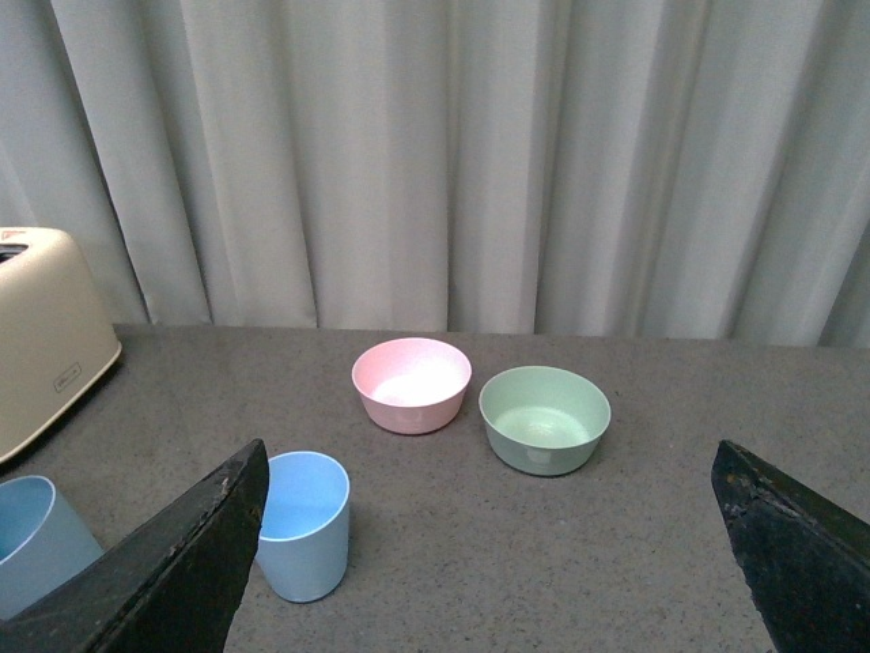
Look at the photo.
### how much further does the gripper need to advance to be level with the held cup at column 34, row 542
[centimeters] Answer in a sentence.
The forward distance from the fingertips along the tool axis to the held cup at column 34, row 542 is 13.6 centimeters.

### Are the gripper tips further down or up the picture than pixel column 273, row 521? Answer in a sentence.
The gripper tips are further up in the picture.

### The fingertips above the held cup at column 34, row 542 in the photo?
Yes.

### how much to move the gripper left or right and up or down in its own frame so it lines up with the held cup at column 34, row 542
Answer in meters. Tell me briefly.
Move 0.246 meters to the left and 0.196 meters down.

